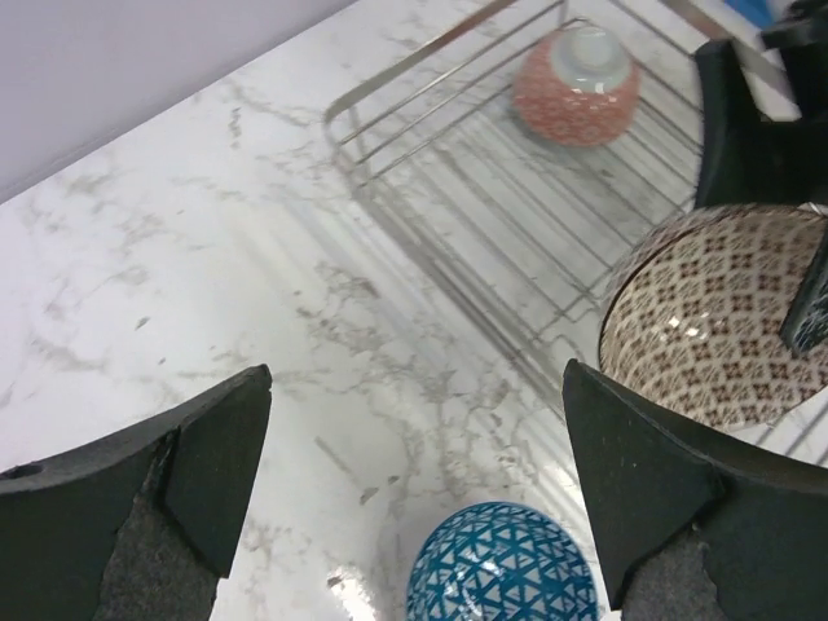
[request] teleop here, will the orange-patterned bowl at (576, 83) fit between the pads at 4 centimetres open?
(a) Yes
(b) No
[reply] b
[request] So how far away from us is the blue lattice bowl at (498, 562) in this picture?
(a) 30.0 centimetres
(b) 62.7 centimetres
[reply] a
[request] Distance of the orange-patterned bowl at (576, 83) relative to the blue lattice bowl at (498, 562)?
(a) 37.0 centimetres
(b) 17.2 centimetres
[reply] a
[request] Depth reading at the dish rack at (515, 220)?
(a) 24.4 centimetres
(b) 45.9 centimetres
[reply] b
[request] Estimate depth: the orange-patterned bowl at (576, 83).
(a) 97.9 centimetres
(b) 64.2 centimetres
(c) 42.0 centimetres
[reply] c
